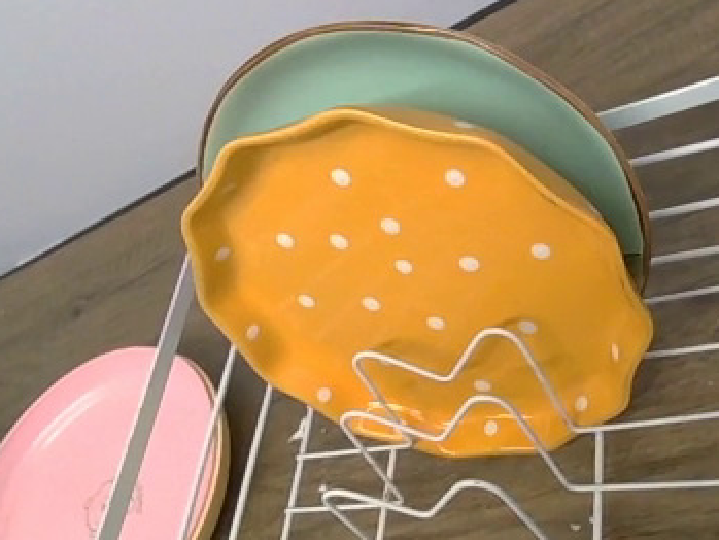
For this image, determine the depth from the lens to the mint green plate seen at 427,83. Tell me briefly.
Around 0.298 m.
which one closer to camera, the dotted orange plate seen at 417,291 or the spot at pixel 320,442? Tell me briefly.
Looks like the dotted orange plate seen at 417,291.
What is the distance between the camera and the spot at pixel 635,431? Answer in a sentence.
It's 0.354 m away.
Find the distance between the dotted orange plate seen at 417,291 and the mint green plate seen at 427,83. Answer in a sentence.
I get 0.088 m.
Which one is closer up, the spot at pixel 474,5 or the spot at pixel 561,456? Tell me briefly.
Should be the spot at pixel 561,456.
